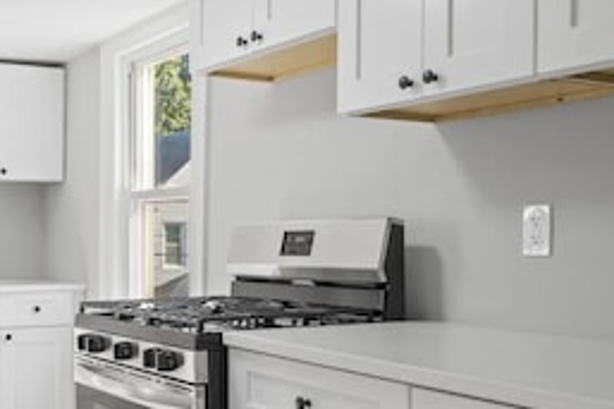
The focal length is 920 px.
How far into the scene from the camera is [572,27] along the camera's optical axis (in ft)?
6.26

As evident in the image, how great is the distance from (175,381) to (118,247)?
2245 mm

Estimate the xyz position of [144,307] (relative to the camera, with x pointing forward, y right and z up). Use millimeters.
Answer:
(2820, -509, -322)

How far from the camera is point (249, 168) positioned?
335cm

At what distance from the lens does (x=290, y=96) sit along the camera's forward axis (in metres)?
3.17

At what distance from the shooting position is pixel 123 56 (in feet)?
14.5

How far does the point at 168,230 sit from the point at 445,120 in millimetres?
2015

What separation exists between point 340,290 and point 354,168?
391mm

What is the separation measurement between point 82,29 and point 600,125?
2713 mm

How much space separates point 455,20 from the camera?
2.16 m

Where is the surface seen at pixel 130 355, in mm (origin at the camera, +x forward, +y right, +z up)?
(2525, -497, -424)

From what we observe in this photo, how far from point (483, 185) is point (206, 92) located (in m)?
1.46

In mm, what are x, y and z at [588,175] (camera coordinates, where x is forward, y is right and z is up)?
(2231, 627, 63)

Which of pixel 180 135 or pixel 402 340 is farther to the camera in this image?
pixel 180 135

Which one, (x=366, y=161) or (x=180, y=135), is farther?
(x=180, y=135)

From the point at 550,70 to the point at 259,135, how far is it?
151 cm

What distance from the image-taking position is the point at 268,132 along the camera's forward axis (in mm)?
3267

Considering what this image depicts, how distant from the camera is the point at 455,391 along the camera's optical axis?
169 cm

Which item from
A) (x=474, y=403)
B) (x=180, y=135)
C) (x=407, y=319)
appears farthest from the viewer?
(x=180, y=135)

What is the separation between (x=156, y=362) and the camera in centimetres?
239

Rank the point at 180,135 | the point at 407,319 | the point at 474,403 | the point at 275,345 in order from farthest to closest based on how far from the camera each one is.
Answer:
the point at 180,135 > the point at 407,319 > the point at 275,345 > the point at 474,403

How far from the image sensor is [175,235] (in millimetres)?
4236
